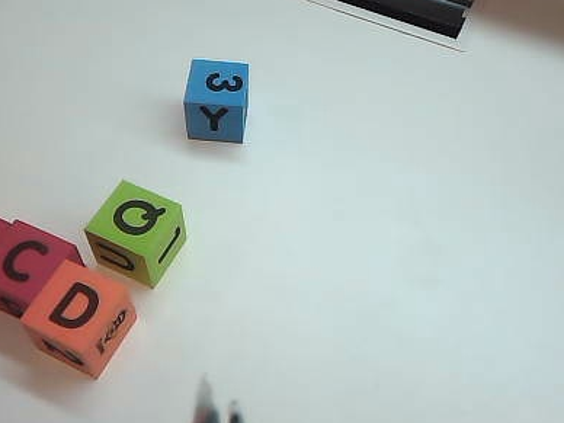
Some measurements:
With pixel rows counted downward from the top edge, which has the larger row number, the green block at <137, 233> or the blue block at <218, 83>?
the green block
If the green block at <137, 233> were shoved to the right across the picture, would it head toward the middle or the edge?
the middle
